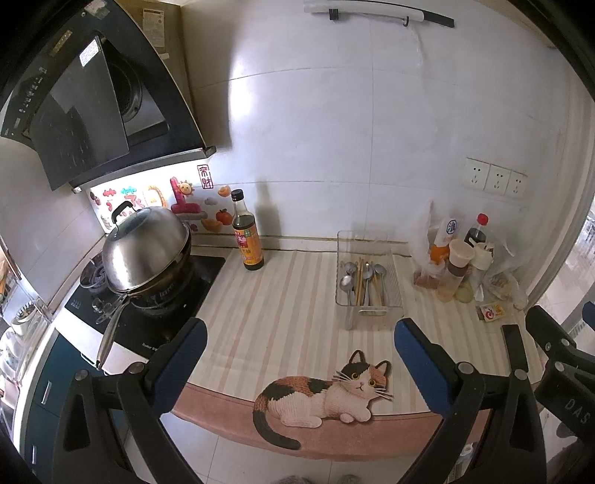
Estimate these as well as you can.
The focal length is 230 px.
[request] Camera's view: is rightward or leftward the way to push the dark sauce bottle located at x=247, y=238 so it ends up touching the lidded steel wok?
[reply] Leftward
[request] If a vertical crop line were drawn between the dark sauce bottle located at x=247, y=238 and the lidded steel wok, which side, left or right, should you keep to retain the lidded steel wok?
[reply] Left
